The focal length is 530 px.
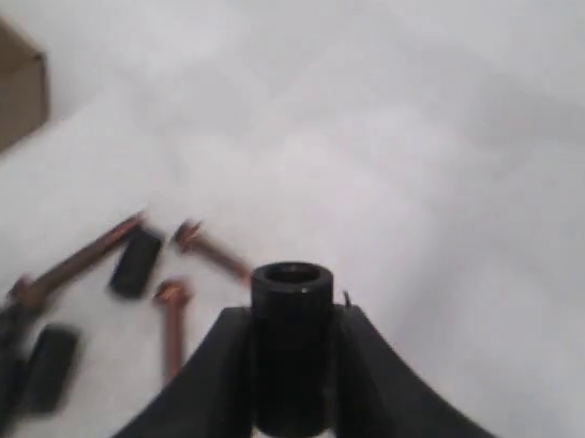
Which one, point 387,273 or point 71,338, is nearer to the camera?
point 71,338

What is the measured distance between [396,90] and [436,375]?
0.938ft

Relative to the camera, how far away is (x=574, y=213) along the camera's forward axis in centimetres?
49.4

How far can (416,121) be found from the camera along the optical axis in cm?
50.5

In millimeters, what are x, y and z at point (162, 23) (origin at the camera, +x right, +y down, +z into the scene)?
(-121, -182, 485)

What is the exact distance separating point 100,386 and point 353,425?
0.748 ft

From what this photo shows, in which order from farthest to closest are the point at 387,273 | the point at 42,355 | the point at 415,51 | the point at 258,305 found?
the point at 415,51
the point at 387,273
the point at 42,355
the point at 258,305

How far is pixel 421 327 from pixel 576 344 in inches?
5.01

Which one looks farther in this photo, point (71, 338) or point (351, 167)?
point (351, 167)

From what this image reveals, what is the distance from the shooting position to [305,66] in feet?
1.669

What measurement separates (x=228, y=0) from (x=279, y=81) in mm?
115

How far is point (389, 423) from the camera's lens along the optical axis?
0.074 m

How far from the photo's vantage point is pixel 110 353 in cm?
29.7

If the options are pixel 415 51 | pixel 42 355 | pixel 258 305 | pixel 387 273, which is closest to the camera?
pixel 258 305

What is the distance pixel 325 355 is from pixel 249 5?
494 millimetres

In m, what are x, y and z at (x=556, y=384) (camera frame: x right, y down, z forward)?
(0.182, 0.114, 0.376)

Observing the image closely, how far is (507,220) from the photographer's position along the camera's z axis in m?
0.459

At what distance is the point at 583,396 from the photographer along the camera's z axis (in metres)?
0.377

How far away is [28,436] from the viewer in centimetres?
26.1

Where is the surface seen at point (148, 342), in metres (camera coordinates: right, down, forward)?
(-0.083, 0.071, 0.308)

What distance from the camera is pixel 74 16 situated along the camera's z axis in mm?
460

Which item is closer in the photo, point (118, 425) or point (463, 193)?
point (118, 425)

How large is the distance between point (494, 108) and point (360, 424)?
0.525 metres
